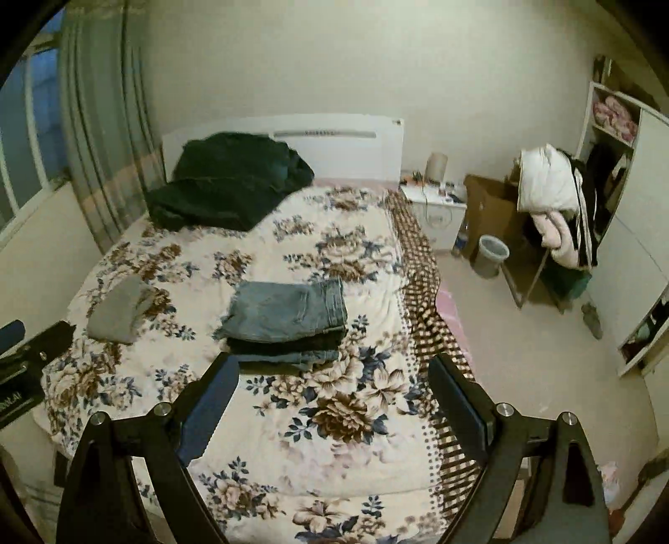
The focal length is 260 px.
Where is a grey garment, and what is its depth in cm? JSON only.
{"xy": [266, 312], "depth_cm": 63.8}
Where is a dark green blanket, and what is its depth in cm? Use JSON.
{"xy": [228, 178], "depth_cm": 123.9}
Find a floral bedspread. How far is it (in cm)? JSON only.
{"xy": [347, 450], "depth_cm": 52.3}
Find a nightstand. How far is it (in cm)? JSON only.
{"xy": [440, 216], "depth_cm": 158.3}
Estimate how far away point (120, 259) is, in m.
1.003
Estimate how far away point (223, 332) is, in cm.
56.8
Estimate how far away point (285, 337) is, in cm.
58.3
